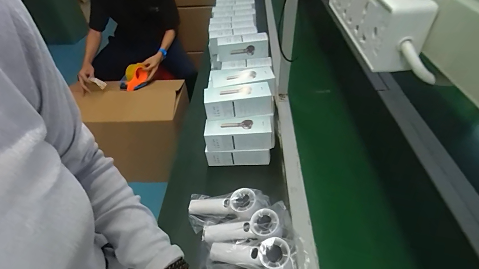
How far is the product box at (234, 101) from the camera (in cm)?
65.4
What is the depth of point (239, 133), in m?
0.625
